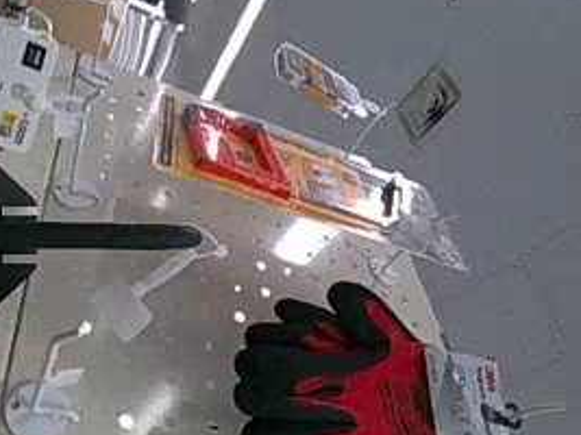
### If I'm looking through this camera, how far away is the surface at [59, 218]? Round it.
0.33 m

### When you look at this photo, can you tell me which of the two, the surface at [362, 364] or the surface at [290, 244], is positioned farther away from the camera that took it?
the surface at [290, 244]

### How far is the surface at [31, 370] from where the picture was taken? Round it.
0.25 m

